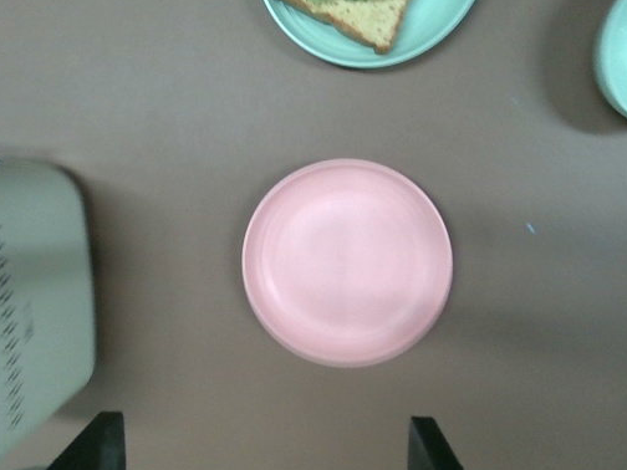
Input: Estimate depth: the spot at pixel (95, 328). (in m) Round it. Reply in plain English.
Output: The estimated depth of the spot at pixel (95, 328) from the camera is 0.51 m.
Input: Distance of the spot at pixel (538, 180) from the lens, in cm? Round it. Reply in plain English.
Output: In this image, the depth of the spot at pixel (538, 180) is roughly 46 cm.
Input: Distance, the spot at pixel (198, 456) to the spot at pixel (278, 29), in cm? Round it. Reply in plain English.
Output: The spot at pixel (198, 456) and the spot at pixel (278, 29) are 46 cm apart.
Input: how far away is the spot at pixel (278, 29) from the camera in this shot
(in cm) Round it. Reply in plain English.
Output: Seen from the camera, the spot at pixel (278, 29) lies at a depth of 45 cm.
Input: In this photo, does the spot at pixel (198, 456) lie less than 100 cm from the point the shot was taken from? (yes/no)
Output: Yes
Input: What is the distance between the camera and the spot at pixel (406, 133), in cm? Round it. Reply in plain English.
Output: In this image, the depth of the spot at pixel (406, 133) is roughly 46 cm.
